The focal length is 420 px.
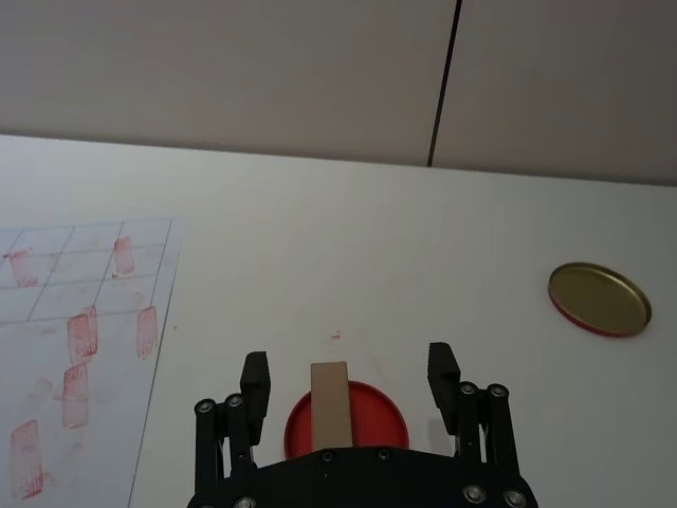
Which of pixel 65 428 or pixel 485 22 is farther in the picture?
pixel 485 22

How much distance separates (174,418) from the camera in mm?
230

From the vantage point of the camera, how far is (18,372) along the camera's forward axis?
0.244 metres

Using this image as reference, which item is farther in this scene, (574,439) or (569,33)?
(569,33)

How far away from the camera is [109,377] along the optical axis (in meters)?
0.244

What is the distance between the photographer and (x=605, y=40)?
307 mm

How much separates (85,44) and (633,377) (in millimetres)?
490

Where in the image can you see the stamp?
(329, 406)

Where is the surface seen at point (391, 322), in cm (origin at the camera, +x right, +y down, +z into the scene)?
(3.5, 4.4, 27.3)

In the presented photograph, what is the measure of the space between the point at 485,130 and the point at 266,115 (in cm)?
19.8

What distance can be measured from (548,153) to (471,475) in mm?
345

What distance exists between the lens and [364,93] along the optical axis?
1.177ft

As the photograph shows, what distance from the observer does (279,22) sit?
0.330 meters

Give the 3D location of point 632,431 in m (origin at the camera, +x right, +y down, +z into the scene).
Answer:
(0.161, 0.097, 0.226)

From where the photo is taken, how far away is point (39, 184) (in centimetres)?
35.3

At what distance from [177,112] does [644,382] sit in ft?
1.392

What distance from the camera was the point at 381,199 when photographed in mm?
350

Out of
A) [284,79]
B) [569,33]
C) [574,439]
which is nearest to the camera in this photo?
[574,439]
